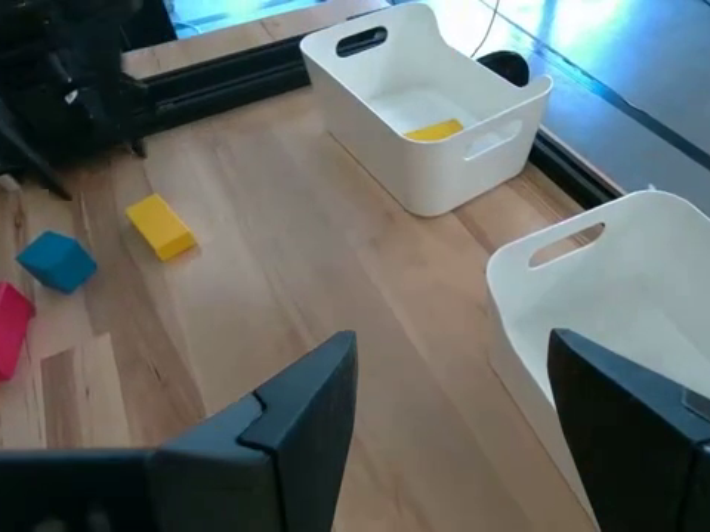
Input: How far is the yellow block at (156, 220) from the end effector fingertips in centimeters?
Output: Approximately 35.1 cm.
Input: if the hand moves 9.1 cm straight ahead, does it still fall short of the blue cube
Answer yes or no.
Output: Yes.
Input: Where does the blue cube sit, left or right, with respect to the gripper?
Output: Left.
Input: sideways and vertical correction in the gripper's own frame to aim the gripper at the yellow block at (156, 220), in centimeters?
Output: 21.6 cm to the left, 4.3 cm down.
